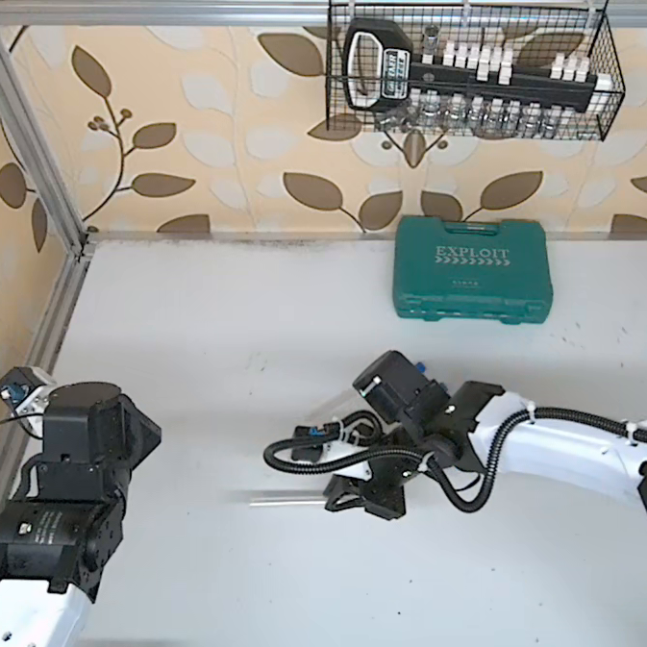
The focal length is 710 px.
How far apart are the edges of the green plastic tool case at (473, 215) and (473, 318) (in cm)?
21.2
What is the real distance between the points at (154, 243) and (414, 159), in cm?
46.9
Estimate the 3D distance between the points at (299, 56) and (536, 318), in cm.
51.9
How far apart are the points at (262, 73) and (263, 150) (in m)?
0.139
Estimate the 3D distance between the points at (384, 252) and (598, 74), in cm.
48.4
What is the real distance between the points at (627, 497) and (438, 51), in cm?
54.7
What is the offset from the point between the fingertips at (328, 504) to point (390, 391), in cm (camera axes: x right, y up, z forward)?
7.1, 15.1, -13.0
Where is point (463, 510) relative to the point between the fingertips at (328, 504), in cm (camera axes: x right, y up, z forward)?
13.3, 5.8, -22.9
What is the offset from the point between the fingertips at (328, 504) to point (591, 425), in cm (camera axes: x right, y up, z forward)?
22.9, 14.2, -28.4
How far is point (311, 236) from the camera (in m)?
1.257
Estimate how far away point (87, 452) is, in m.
0.548
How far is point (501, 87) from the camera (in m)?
0.843
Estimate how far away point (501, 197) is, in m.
1.194
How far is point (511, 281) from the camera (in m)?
1.113
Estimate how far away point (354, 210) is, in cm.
122.2
